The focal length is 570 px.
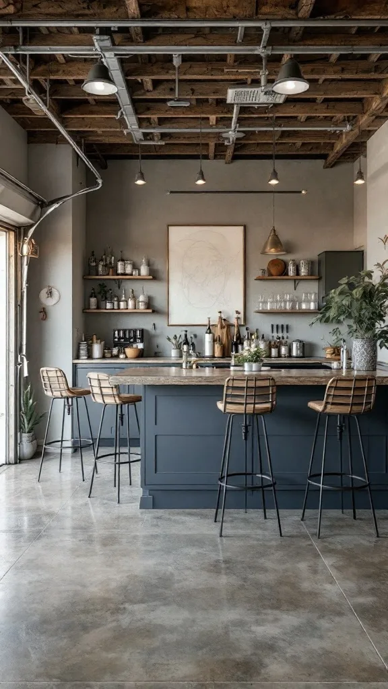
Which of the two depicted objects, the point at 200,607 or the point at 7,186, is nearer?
the point at 200,607

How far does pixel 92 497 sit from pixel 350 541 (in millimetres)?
2262

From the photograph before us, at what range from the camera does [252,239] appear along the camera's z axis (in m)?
7.90

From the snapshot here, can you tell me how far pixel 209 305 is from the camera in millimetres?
7906

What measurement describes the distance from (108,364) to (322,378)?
341 cm

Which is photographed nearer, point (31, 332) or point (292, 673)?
point (292, 673)

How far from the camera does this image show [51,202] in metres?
6.63

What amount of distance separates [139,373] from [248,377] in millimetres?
1014

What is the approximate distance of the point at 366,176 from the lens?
7.28 meters

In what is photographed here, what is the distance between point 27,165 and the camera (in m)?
6.84

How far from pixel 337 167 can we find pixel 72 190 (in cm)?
366

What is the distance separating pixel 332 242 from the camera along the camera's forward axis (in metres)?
7.91

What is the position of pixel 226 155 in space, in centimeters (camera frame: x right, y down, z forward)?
(43, -250, 752)

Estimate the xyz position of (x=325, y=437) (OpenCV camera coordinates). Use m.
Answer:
(1.00, 0.70, 4.31)

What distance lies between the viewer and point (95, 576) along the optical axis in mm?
3441

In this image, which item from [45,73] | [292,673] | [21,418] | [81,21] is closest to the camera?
[292,673]

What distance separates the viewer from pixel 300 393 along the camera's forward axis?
4.72 metres

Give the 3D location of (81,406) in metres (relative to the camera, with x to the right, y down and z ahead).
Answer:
(-1.39, 0.77, 7.02)

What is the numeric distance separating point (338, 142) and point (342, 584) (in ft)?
17.7

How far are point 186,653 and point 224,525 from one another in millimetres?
1741

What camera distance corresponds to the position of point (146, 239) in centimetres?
792

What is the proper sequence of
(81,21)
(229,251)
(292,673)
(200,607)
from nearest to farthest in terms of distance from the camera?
(292,673), (200,607), (81,21), (229,251)

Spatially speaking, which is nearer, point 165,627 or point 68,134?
point 165,627
